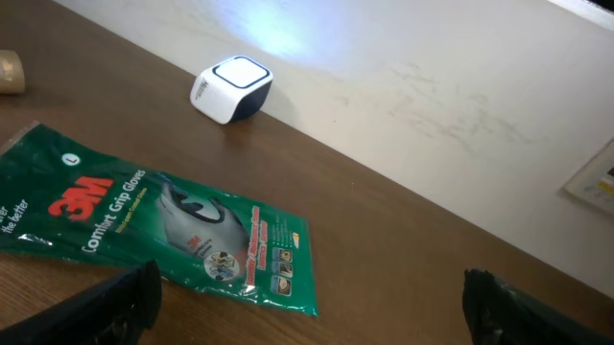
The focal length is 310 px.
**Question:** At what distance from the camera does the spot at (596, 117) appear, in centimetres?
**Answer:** approximately 52.0 centimetres

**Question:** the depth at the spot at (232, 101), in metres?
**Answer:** approximately 0.503 metres

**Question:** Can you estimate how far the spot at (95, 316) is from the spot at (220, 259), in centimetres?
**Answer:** approximately 21.4 centimetres

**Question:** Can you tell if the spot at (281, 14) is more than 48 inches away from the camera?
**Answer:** no

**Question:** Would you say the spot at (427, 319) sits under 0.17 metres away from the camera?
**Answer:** no

